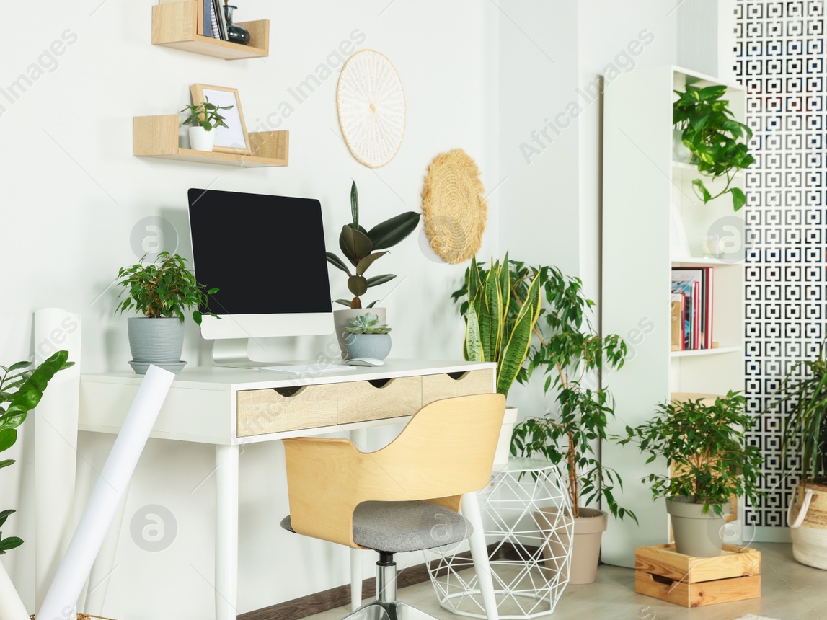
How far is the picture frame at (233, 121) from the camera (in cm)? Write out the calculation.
Endpoints: (190, 85), (251, 153)
Actual span ~ 26.5 cm
Span in pixels = sqrt((251 - 190)**2 + (153 - 85)**2) = 91 px
Focal length ~ 1030 px
Depth = focal length * actual span / span in pixels = 1030 * 26.5 / 91 = 299.9 cm
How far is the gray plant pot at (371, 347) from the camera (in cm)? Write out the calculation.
Endpoints: (346, 346), (391, 346)
Actual span ~ 13.6 cm
Span in pixels = 391 - 346 = 45 px
Depth = focal length * actual span / span in pixels = 1030 * 13.6 / 45 = 311.3 cm
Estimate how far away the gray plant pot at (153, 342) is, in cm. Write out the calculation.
Endpoints: (129, 344), (182, 344)
Actual span ~ 13.9 cm
Span in pixels = 182 - 129 = 53 px
Depth = focal length * actual span / span in pixels = 1030 * 13.9 / 53 = 270.1 cm
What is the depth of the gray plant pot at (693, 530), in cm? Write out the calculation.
Endpoints: (666, 506), (730, 506)
Actual span ~ 22.7 cm
Span in pixels = 730 - 666 = 64 px
Depth = focal length * actual span / span in pixels = 1030 * 22.7 / 64 = 365.3 cm
